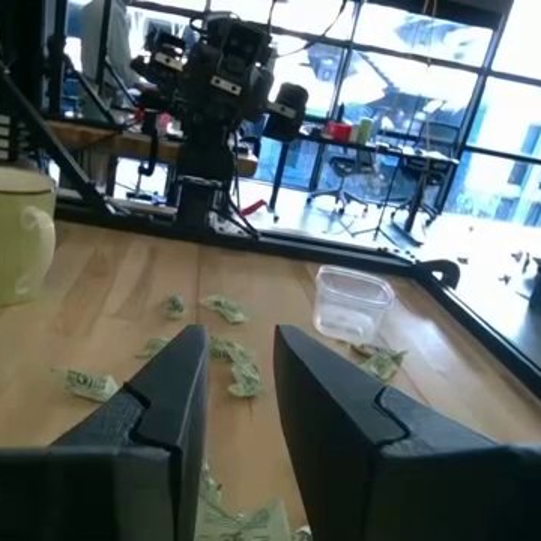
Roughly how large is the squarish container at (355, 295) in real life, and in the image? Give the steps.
Physical span ≈ 7.3 cm
Opposite edges: (316, 296), (384, 315)
Span in pixels = √((384 - 316)² + (315 - 296)²) = 71 px
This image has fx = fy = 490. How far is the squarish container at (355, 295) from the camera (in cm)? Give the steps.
Depth = focal length × physical span / span in pixels = 490 × 7.3 / 71 = 50.4 cm
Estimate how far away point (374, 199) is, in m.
4.169
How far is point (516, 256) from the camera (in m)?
3.961
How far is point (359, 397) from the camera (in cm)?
7.3
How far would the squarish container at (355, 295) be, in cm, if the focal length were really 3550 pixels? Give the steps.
Depth = focal length × physical span / span in pixels = 3550 × 7.3 / 71 = 365.0 cm
